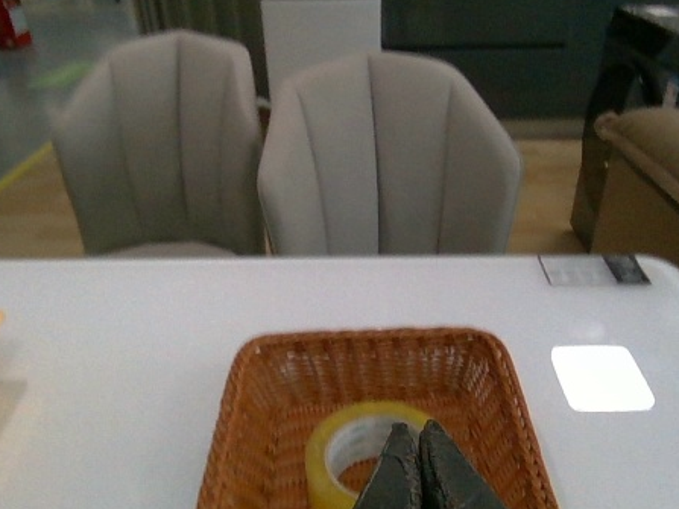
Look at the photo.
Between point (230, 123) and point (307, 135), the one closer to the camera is point (307, 135).
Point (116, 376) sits 62.9 cm from the camera.
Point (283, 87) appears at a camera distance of 112.9 cm.
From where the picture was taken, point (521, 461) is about 42.6 cm away.
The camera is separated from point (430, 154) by 110.5 cm.
